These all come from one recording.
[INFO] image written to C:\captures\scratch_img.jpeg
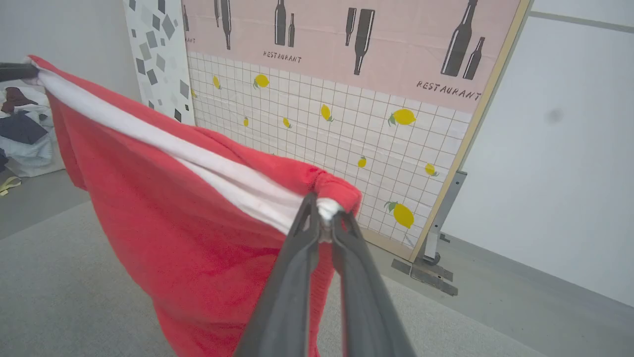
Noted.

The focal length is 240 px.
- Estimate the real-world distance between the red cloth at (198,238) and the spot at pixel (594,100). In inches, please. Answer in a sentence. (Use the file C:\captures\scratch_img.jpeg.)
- Between the red cloth at (198,238) and the spot at pixel (594,100), the distance is 40.9in.
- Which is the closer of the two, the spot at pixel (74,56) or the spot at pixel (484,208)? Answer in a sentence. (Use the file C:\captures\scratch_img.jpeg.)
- Comparing the spot at pixel (74,56) with the spot at pixel (484,208), the nearer to the camera is the spot at pixel (484,208).
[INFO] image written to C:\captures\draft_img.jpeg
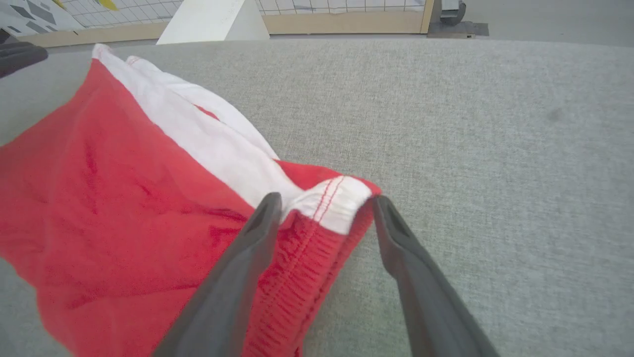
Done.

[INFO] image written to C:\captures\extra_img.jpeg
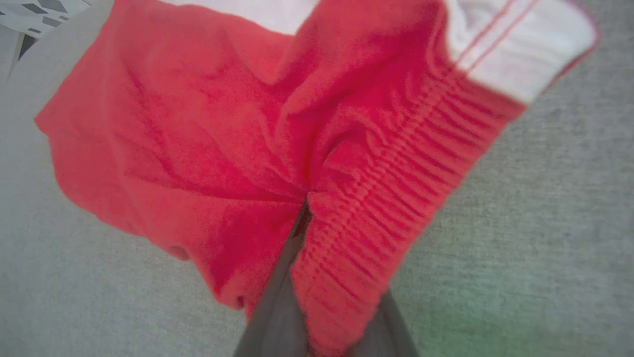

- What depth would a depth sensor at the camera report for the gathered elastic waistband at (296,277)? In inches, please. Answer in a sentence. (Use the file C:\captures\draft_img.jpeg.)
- The gathered elastic waistband at (296,277) is at a depth of 4.2in.
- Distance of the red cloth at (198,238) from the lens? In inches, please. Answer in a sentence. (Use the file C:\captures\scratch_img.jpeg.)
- The red cloth at (198,238) sits 6.8in from the camera.
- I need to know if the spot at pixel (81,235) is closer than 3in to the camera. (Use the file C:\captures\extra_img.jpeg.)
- Nope
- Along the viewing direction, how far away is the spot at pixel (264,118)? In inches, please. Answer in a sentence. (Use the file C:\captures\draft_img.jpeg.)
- From where the picture was taken, the spot at pixel (264,118) is about 7.2in away.
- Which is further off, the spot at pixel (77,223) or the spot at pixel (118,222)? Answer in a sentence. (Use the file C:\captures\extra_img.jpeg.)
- Of the spot at pixel (77,223) and the spot at pixel (118,222), the one sitting further away is the spot at pixel (77,223).
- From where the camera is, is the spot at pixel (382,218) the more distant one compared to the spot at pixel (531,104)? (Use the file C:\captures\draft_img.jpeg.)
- Nope
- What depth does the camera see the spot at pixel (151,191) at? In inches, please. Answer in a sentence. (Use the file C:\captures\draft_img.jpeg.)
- The photo places the spot at pixel (151,191) at a depth of 6.0in.
